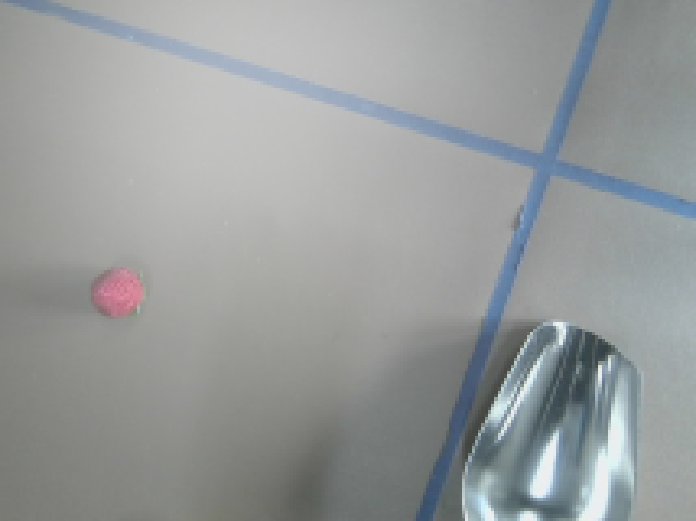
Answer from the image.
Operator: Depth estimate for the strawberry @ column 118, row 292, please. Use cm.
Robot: 32.3 cm.
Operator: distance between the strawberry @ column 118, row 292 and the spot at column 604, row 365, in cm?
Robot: 30.2 cm.
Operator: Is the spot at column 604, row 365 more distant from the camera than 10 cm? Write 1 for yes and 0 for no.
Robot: 1
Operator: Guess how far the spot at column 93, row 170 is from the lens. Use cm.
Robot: 34.8 cm.
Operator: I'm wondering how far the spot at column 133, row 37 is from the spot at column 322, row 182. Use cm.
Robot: 16.1 cm.
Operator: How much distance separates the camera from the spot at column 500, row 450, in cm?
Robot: 30.9 cm.
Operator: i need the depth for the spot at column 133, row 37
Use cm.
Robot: 34.4 cm.
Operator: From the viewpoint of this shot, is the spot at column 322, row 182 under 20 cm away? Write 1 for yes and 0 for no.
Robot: 0
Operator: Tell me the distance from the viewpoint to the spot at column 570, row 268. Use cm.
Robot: 32.6 cm.
